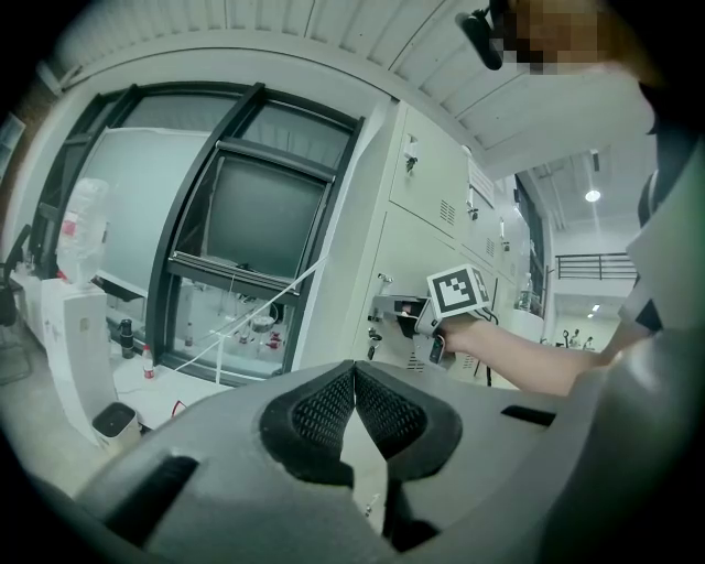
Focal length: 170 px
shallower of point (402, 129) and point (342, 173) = point (402, 129)
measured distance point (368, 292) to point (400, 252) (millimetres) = 127
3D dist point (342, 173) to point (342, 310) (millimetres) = 1066
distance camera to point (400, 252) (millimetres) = 390
